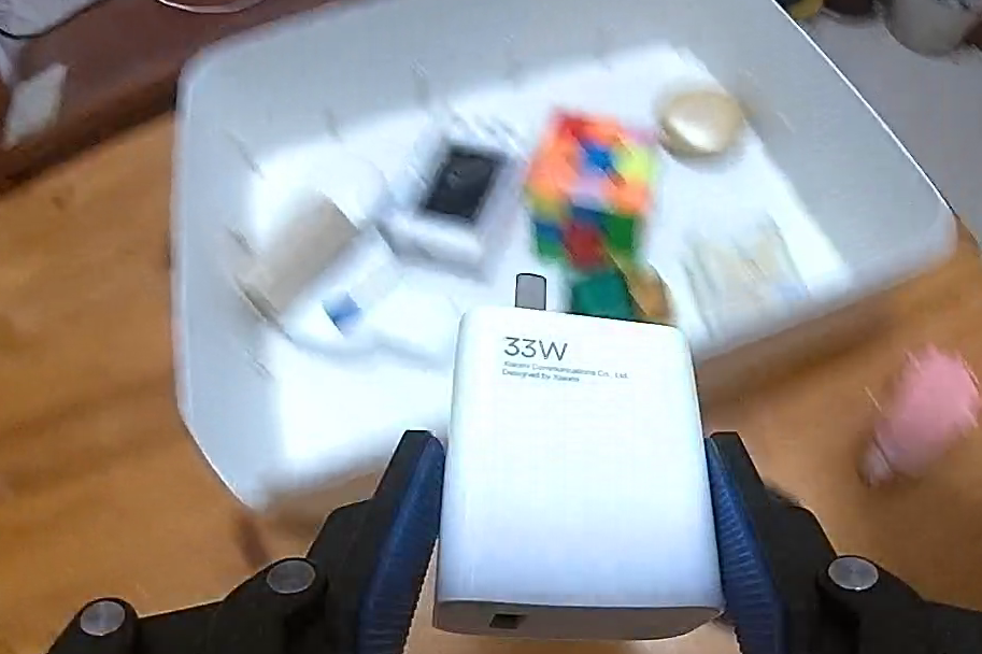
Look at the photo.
If this image were a map with north pointing down, which of the colour cube at (592, 174) or the white charger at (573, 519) would lie further north?
A. the colour cube
B. the white charger
Answer: B
With only the camera's flash as light, would the white charger receive less flash light than the colour cube at (592, 174)?
A. no
B. yes
Answer: A
